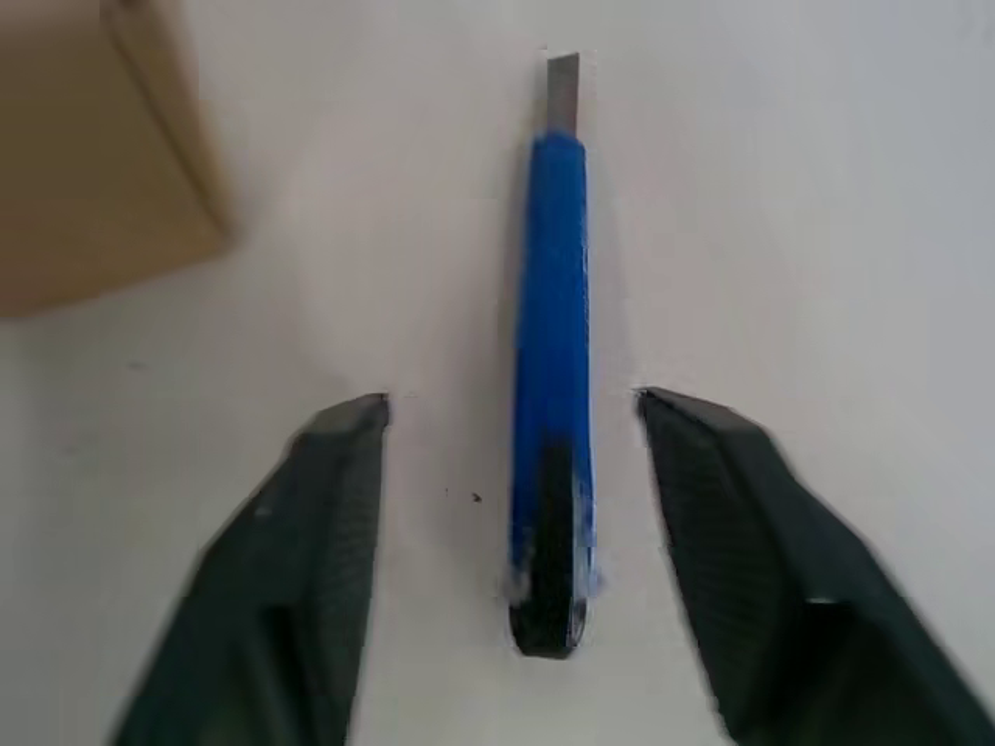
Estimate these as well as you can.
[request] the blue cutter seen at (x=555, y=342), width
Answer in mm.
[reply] 15 mm
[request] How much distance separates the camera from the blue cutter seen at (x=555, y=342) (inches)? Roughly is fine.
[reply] 5 in
